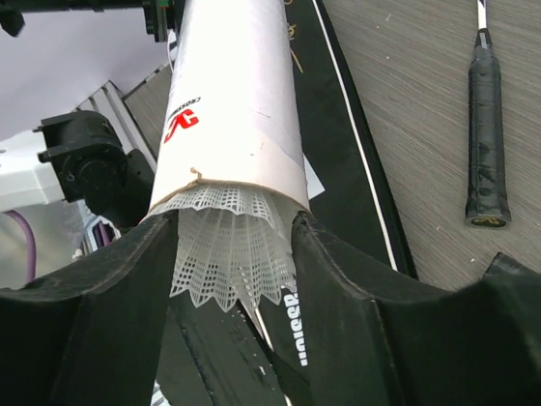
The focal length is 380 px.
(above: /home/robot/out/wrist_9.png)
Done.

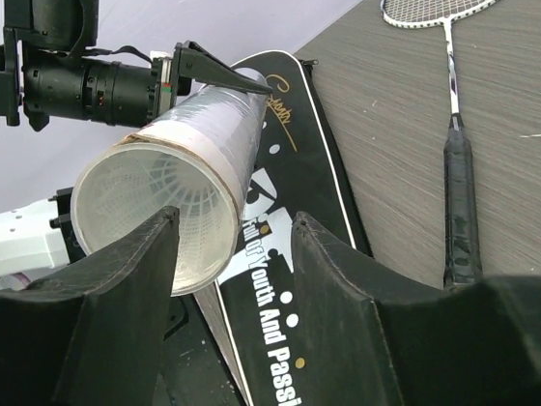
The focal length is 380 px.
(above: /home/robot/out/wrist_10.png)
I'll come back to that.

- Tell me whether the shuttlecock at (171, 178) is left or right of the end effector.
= left
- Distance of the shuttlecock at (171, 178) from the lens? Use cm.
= 18.8
